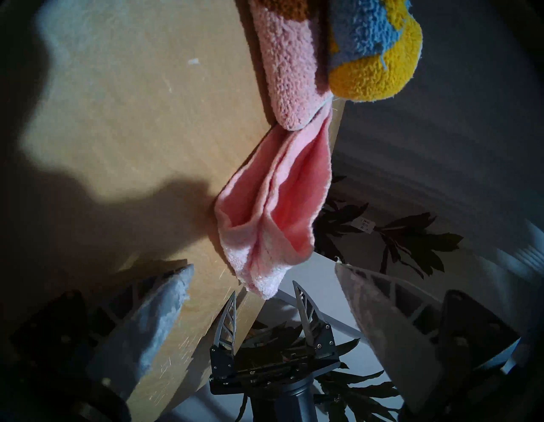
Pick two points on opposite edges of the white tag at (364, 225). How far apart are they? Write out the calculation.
True span ≈ 12.1 cm
Edges: (354, 220), (373, 229)
Span in the image = √((373 - 354)² + (229 - 220)²) = 21 px
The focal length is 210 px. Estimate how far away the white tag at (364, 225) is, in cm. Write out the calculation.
Depth = focal length · true span / span in the image = 210 · 12.1 / 21 = 121.0 cm
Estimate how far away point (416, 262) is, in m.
1.13
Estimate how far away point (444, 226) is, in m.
1.20
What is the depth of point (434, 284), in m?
1.21
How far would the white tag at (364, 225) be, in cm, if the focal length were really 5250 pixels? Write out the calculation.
Depth = focal length · true span / span in the image = 5250 · 12.1 / 21 = 3025.0 cm
